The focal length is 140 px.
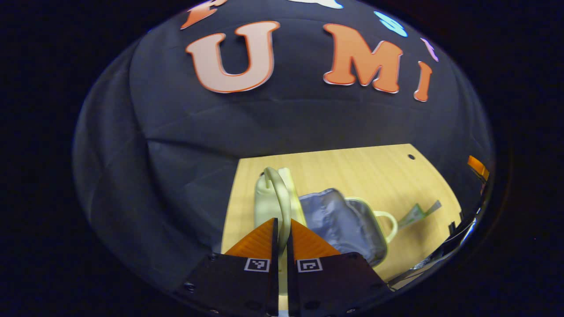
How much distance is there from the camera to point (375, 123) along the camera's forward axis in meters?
0.57

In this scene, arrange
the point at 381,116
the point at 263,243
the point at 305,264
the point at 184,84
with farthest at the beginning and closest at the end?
the point at 381,116, the point at 184,84, the point at 263,243, the point at 305,264

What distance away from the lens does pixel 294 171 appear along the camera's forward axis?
0.66 meters

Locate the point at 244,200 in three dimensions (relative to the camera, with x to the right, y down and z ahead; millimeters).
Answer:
(-151, 183, 552)

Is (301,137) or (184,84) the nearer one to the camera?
(184,84)

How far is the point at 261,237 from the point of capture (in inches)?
3.98

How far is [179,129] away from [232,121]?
0.868 feet

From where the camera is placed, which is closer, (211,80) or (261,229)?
(261,229)

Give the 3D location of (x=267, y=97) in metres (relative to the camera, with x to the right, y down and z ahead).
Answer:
(-0.054, -0.285, 0.500)

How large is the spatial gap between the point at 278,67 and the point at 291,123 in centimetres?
28.9

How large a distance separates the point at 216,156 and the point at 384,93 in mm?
887

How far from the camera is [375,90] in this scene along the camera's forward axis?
1.416 ft

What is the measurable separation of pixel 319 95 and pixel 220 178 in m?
0.70

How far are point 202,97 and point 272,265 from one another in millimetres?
608

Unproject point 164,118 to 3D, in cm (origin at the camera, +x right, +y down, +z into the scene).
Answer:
(-52.3, -21.7, 44.1)

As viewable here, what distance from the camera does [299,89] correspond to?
0.48 metres

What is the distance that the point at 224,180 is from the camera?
77.7 cm

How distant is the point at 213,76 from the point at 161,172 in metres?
0.59

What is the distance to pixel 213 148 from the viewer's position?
0.65 m

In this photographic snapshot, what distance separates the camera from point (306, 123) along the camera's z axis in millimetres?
615

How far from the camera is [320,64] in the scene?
384 mm

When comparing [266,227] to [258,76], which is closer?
[266,227]

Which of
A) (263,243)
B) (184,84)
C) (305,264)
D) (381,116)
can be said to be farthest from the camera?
(381,116)
